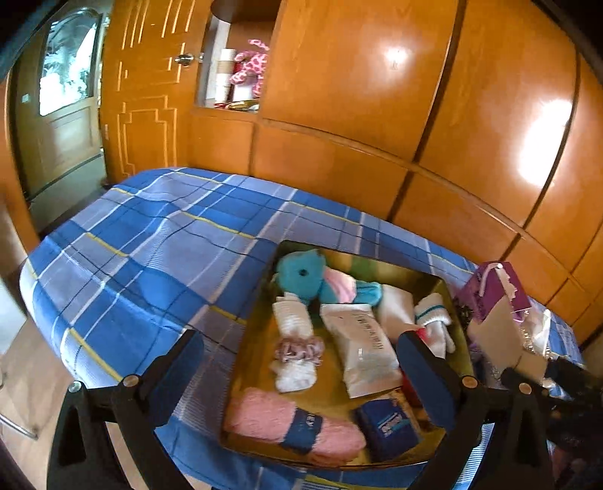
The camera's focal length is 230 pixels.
Prompt: What's the camera's distance to the point at 486,292? Use millimetres.
Response: 241 mm

Prompt: From where this photo was taken, how far away is the plaid bed near 151,241? Use millimetres.
Response: 331 mm

Prompt: distance from camera to the point at 374,437? Use millimetres.
Response: 167 mm

